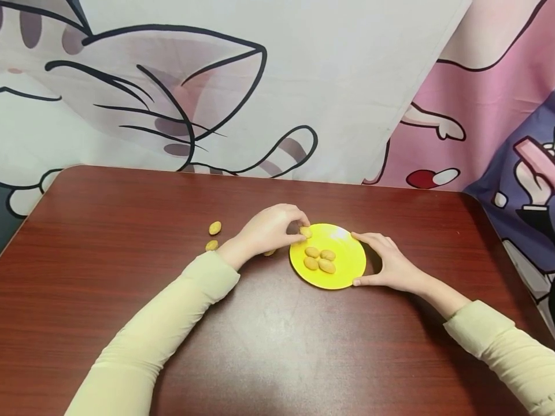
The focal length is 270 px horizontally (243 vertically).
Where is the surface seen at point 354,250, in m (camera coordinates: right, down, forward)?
(0.152, 0.092, 0.533)

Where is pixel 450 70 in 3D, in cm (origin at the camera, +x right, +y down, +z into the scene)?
(27.7, -24.3, 43.3)

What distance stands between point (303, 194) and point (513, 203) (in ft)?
1.36

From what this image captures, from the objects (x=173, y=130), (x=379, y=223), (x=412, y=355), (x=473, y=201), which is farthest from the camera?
(x=473, y=201)

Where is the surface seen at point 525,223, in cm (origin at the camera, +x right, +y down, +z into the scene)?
(46.6, 3.2, 51.0)

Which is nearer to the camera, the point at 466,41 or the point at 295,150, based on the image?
the point at 466,41

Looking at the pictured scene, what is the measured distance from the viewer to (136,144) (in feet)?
1.85

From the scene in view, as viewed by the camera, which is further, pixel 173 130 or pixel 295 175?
pixel 295 175

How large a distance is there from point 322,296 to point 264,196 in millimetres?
281

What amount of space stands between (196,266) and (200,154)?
12.09 inches

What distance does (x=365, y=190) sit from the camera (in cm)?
68.2

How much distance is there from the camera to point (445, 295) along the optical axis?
0.41 metres

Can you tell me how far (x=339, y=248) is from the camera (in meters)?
0.53

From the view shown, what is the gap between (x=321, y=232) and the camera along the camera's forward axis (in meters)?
0.55

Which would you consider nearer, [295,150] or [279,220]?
[279,220]

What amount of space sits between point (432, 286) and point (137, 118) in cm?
61.5

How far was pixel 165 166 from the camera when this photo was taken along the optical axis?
24.24 inches

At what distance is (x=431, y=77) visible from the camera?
447 millimetres

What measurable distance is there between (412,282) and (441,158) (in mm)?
329

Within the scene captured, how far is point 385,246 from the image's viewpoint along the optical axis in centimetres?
51.5

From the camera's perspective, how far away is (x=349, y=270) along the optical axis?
1.681 ft

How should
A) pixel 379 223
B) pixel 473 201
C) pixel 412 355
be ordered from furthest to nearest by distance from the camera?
pixel 473 201, pixel 379 223, pixel 412 355

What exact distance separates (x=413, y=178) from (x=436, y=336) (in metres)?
0.38
